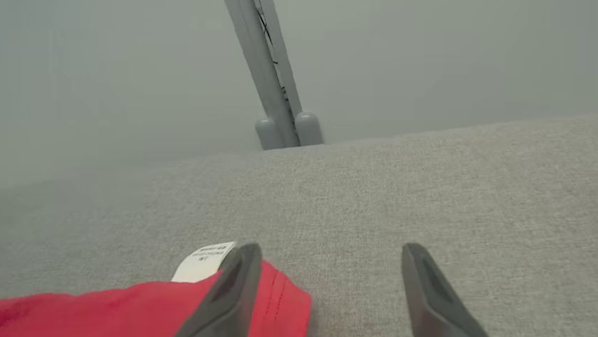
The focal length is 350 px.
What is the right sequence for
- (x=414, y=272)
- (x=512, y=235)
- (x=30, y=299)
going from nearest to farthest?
(x=414, y=272) < (x=512, y=235) < (x=30, y=299)

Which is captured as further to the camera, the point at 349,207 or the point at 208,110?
the point at 208,110

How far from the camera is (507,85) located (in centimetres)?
49.9

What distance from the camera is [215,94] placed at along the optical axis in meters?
0.593

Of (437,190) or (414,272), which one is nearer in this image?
(414,272)

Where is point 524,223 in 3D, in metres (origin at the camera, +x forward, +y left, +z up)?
(0.161, -0.110, -0.026)

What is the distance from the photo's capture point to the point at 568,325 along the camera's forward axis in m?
0.116

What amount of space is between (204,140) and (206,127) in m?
0.029

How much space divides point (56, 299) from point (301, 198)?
0.466 feet

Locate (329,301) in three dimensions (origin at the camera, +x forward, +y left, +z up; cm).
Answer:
(14.8, -1.3, -5.9)

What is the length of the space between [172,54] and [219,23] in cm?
9.2

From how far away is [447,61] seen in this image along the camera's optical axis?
1.629 feet

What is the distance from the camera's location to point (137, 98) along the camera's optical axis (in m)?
0.620

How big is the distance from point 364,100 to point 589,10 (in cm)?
30.1

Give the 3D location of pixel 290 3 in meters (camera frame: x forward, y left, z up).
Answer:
(0.491, 0.010, 0.212)

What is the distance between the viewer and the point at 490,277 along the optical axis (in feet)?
0.461

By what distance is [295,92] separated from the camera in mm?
566

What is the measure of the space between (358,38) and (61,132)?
563 millimetres

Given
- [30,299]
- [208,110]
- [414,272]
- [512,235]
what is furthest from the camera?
[208,110]

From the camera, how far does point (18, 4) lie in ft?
1.810

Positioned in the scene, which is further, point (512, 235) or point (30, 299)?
point (30, 299)

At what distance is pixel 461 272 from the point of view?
5.71 inches

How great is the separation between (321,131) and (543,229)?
18.07 inches
